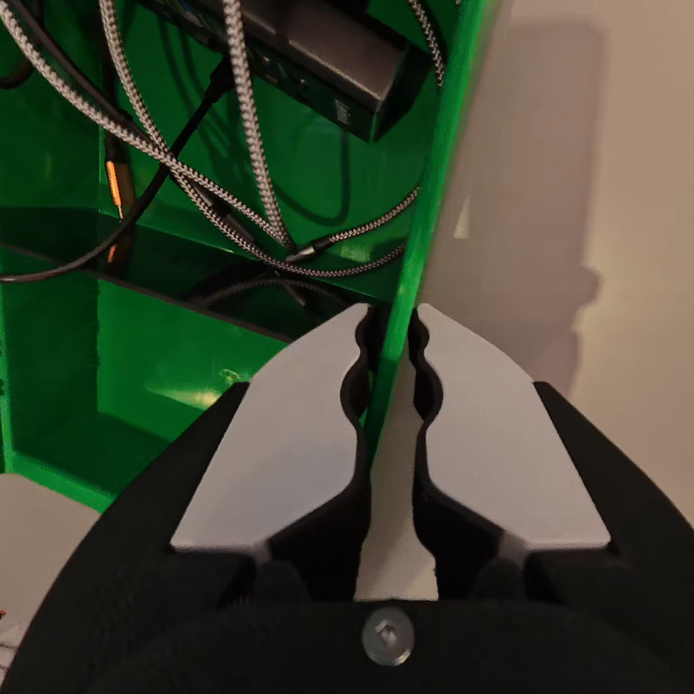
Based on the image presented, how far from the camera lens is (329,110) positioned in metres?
0.159

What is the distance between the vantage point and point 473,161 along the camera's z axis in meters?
0.176

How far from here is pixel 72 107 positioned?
0.216m

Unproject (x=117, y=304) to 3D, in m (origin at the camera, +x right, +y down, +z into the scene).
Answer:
(-0.125, -0.024, 0.259)

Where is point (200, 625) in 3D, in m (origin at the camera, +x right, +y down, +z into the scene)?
(-0.017, 0.033, 0.055)

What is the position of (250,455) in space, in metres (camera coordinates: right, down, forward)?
(-0.016, 0.019, 0.082)

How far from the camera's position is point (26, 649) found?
5.9cm

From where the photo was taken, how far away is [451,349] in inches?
4.11

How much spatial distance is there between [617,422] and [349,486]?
0.167m

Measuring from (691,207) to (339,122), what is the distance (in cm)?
14.0

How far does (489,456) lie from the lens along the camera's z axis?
2.99 inches

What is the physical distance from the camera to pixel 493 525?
0.213ft

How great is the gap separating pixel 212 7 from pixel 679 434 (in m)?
0.234

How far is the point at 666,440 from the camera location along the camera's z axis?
0.179 m

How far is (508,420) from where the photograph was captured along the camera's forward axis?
0.083 m
